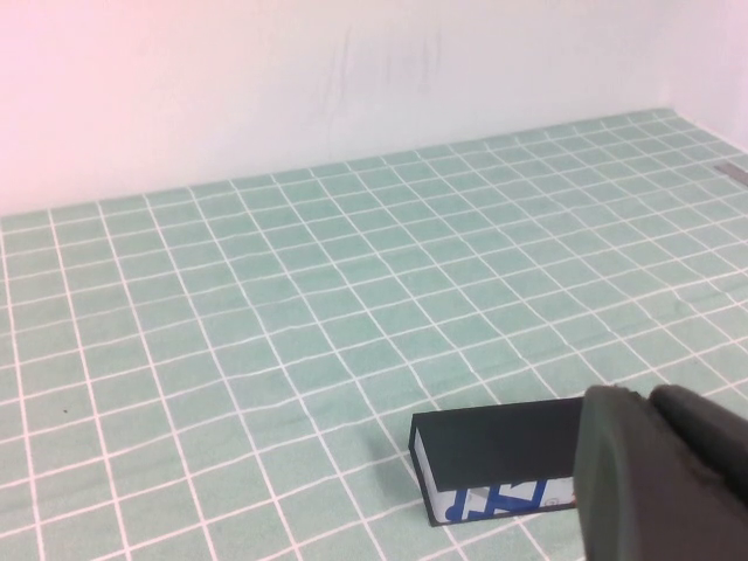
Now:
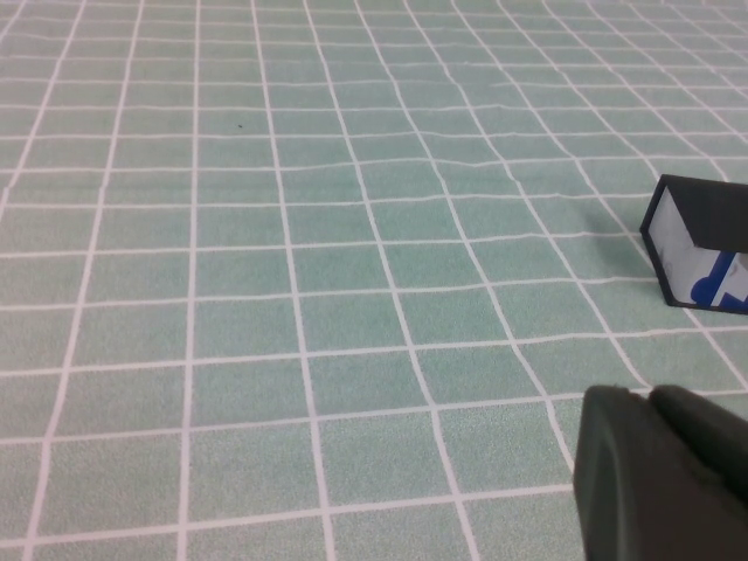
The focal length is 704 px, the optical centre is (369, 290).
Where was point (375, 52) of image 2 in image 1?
[179, 282]
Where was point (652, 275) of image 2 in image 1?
[419, 495]
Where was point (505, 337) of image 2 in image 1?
out of view
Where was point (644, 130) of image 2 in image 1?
[408, 327]
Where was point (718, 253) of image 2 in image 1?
[454, 491]
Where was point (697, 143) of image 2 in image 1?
[449, 333]
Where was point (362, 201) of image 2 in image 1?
[185, 477]
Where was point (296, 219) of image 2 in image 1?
[129, 514]
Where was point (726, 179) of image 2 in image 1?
[471, 370]
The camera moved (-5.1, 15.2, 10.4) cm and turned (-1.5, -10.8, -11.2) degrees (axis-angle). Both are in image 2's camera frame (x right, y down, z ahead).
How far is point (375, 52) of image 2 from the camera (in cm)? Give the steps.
In image 1: (179, 282)
Lens distortion: small
Without the rotation = (179, 282) rotated by (1.5, 10.8, 11.2) degrees = (322, 241)
Shift in y = 241 - 52 = 189 px
Pixels from centre = 241 - 290 = -49 px
Depth = (focal length · move down - pixels from centre · move ahead) / shift = (704 · 15.2 - (-49) · 10.4) / 189 = (10700.8 - (-509.6)) / 189 = 11210.4 / 189 = 59.3 cm
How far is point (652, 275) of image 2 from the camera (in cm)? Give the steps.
In image 1: (419, 495)
Lens distortion: small
Without the rotation = (419, 495) rotated by (1.5, 10.8, 11.2) degrees = (514, 499)
Shift in y = 499 - 275 = 224 px
Pixels from centre = 499 - 290 = 209 px
Depth = (focal length · move down - pixels from centre · move ahead) / shift = (704 · 15.2 - 209 · 10.4) / 224 = (10700.8 - 2173.6) / 224 = 8527.2 / 224 = 38.1 cm
